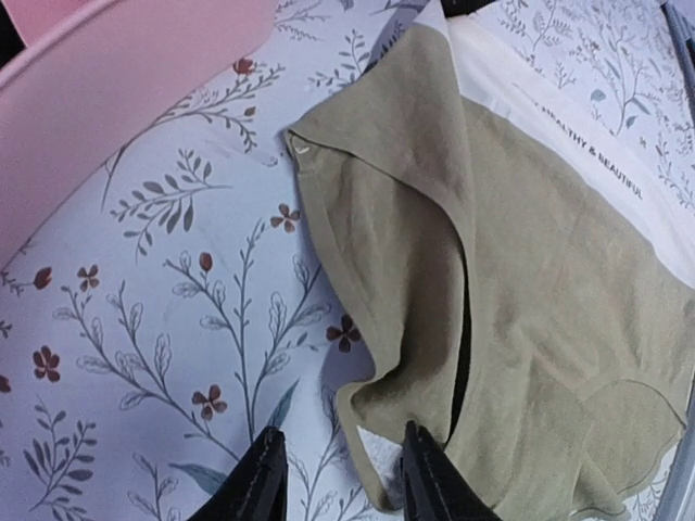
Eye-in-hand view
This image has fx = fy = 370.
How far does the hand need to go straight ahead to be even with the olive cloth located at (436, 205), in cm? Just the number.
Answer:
9.1
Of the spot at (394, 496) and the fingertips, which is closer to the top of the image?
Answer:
the fingertips
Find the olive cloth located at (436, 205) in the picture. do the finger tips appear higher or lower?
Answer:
lower
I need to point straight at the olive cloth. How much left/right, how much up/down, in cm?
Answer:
right 4.0, up 3.8
